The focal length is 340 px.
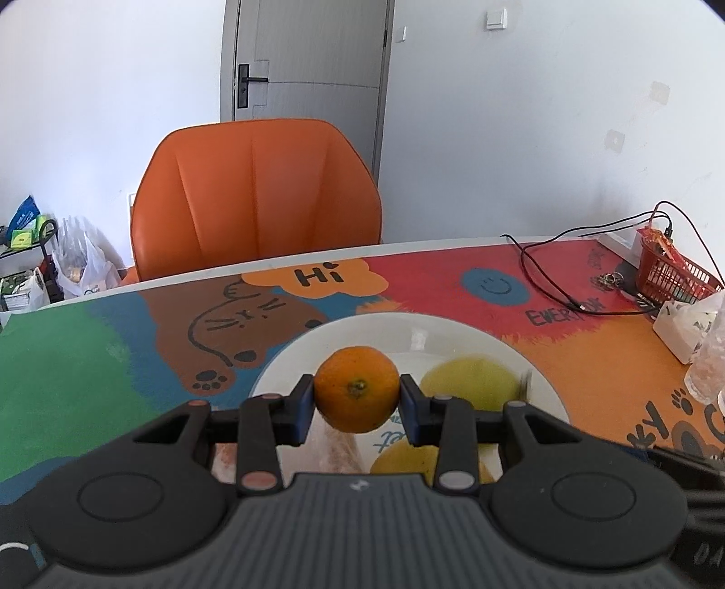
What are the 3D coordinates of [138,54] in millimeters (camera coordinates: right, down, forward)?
(-1043, -1176, 1005)

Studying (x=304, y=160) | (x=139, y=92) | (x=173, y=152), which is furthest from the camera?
(x=139, y=92)

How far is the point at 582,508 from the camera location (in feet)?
0.146

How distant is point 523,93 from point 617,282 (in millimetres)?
756

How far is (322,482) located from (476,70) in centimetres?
137.1

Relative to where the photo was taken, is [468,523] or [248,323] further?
[248,323]

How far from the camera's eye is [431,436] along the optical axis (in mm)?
97

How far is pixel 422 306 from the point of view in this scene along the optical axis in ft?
1.162

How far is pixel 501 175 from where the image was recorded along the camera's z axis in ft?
3.384

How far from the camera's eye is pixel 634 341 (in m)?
0.322

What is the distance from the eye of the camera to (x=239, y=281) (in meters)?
0.369

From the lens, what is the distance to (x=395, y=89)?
151.4 cm

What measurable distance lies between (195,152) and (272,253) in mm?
258

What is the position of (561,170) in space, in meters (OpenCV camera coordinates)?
(0.593, -0.385, 0.798)

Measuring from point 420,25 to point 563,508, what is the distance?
5.834 feet

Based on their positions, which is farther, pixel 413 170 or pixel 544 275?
pixel 413 170

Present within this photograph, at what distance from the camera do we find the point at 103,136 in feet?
3.785

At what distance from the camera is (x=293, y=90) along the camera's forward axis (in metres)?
1.451

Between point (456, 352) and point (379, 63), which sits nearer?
point (456, 352)

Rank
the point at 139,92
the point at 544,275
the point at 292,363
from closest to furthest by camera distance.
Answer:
the point at 292,363
the point at 544,275
the point at 139,92

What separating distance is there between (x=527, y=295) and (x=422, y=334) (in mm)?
216

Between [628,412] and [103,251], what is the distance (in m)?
2.110

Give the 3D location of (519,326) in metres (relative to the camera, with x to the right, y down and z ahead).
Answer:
(0.174, 0.027, 0.336)
